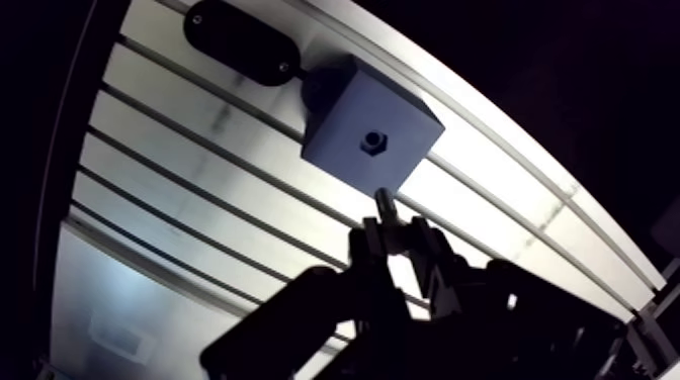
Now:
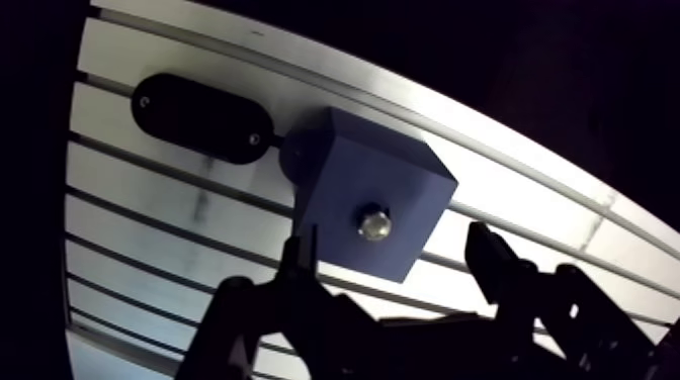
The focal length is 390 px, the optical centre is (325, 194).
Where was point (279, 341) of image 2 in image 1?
[261, 257]
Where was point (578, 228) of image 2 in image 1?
[541, 209]
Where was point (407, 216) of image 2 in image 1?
[399, 147]
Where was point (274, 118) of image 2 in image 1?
[303, 55]
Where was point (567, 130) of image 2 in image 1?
[543, 119]
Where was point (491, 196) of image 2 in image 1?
[469, 159]
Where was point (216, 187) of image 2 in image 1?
[239, 103]
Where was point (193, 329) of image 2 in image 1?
[185, 234]
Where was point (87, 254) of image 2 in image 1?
[104, 149]
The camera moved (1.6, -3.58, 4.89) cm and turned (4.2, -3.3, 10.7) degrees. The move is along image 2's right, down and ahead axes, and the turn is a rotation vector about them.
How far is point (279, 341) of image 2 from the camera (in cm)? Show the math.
Same point in image 1: (261, 257)
Lens distortion: too large to triangulate
Depth ≈ 35.4 cm
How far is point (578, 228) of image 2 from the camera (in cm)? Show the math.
Same point in image 1: (541, 209)
Lens distortion: too large to triangulate
Depth ≈ 30.6 cm
